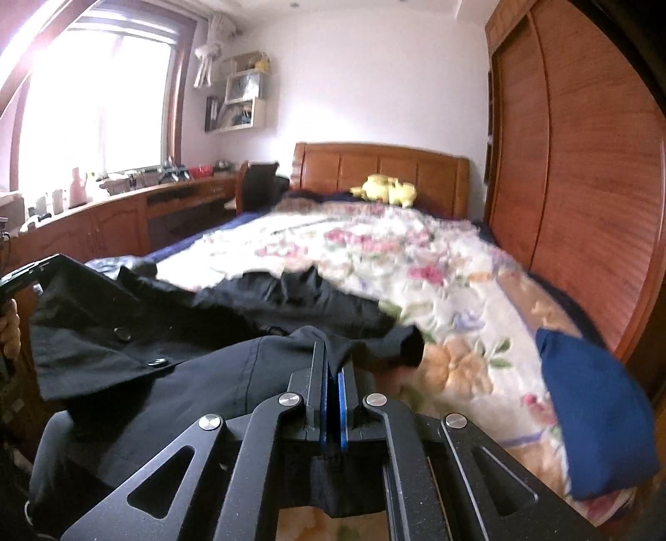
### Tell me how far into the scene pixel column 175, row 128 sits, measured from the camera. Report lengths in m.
Around 1.52 m.

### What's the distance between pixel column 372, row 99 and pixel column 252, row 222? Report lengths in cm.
Around 139 cm.

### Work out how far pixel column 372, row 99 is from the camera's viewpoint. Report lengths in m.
That's 1.68 m.

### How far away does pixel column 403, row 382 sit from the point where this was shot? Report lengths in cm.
38 cm, roughly.

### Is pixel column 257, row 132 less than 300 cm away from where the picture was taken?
yep

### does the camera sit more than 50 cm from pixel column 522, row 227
yep

